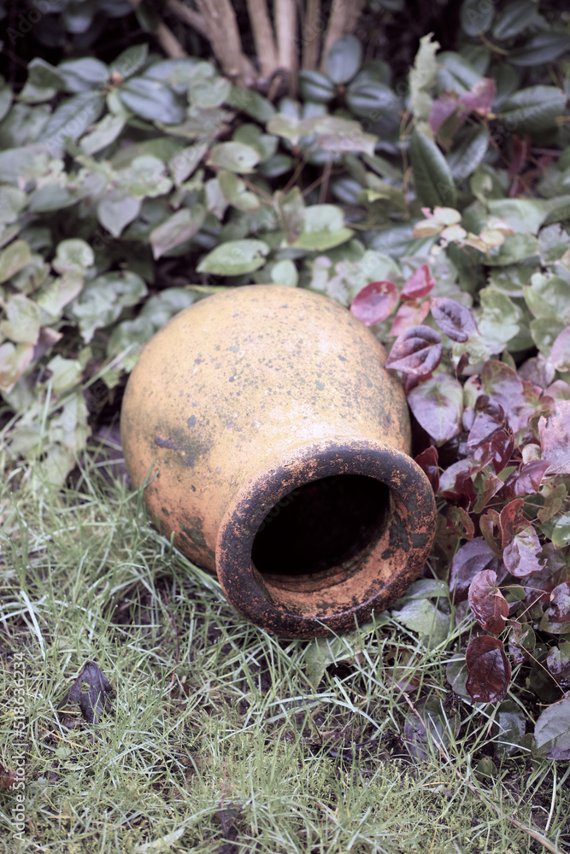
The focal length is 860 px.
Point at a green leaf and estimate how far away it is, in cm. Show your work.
Location: (423, 78)
Edge pixels: (418, 119), (430, 32)
Apparent size = √((430 - 418)² + (119 - 32)²) = 88 px
Real size ≈ 9.4 cm
Depth = focal length × real size / apparent size = 860 × 9.4 / 88 = 91.9 cm
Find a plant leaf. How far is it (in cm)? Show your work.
Location: (431, 172)
Edge pixels: (414, 131), (444, 205)
Apparent size = √((444 - 414)² + (205 - 131)²) = 80 px
Real size ≈ 8.5 cm
Depth = focal length × real size / apparent size = 860 × 8.5 / 80 = 91.4 cm
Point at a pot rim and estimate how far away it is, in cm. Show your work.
Location: (339, 583)
Edge pixels: (230, 602), (426, 479)
Apparent size = √((426 - 230)² + (602 - 479)²) = 231 px
Real size ≈ 18.3 cm
Depth = focal length × real size / apparent size = 860 × 18.3 / 231 = 68.1 cm
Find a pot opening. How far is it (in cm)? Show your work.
Location: (321, 526)
Edge pixels: (253, 562), (388, 490)
Apparent size = √((388 - 253)² + (562 - 490)²) = 153 px
Real size ≈ 14.7 cm
Depth = focal length × real size / apparent size = 860 × 14.7 / 153 = 82.6 cm
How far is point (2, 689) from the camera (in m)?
0.701
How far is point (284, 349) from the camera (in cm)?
70.2
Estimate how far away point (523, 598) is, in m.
0.675
